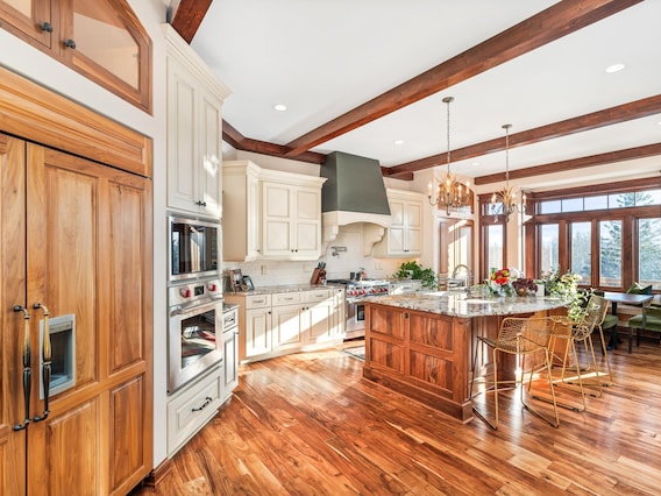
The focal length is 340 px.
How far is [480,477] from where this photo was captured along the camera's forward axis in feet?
7.03

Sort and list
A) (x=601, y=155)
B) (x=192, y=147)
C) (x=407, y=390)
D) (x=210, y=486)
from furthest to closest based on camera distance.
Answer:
(x=601, y=155) > (x=407, y=390) > (x=192, y=147) > (x=210, y=486)

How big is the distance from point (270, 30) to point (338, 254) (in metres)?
3.81

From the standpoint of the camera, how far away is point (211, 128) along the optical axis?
2878mm

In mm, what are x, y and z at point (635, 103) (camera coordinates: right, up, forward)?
(3281, 1554, 3619)

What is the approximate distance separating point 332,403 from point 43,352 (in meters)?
2.39

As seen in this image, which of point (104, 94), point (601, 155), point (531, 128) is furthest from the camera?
point (601, 155)

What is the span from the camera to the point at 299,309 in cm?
473

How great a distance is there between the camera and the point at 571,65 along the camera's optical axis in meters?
2.91

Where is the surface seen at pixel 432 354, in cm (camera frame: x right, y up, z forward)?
(95, -99, 317)

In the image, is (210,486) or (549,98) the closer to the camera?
(210,486)

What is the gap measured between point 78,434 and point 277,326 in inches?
115

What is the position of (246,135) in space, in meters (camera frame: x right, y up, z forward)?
(-1.16, 1.55, 4.74)

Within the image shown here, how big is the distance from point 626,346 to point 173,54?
6.66 meters

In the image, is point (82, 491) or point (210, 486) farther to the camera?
point (210, 486)

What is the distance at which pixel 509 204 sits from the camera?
4.54 metres

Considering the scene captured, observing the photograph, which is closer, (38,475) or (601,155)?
(38,475)

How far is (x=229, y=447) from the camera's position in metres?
2.51

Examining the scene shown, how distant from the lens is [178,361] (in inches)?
92.2

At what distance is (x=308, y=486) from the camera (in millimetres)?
2096

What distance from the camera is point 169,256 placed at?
2266mm

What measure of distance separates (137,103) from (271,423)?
252cm

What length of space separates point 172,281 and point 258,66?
1972 millimetres
